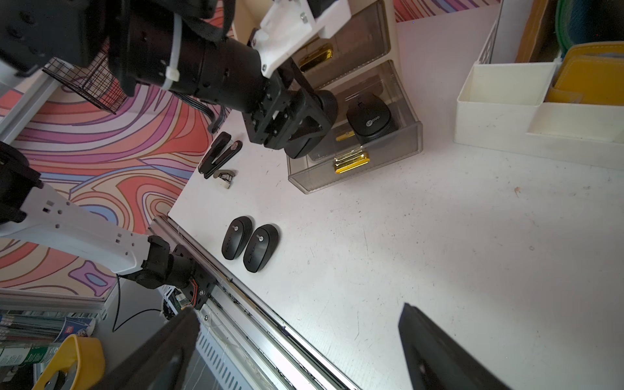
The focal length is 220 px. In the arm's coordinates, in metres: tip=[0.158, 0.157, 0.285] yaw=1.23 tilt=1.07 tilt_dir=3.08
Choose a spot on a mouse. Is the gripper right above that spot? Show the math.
Mouse: at (265, 237)
Going straight down, the gripper lands at: (391, 331)
Gap right in the picture: about -0.213 m
Gap up in the picture: about 0.154 m
Picture right, in the arm's axes = (cos(yaw), sin(yaw)) = (cos(1.23), sin(1.23)) = (0.334, 0.942)
Picture up, in the arm's axes = (-sin(yaw), cos(yaw)) = (-0.942, 0.334)
Move = gap right * picture right + gap up * picture up = -0.213 * (0.334, 0.942) + 0.154 * (-0.942, 0.334) = (-0.216, -0.149) m
Goal = tip + move = (0.158, 0.157) + (-0.216, -0.149) = (-0.058, 0.008) m
Length of the move = sqrt((-0.216)^2 + (-0.149)^2) = 0.262 m
Lined up (within 0.02 m)? 0.262 >= 0.02, so no
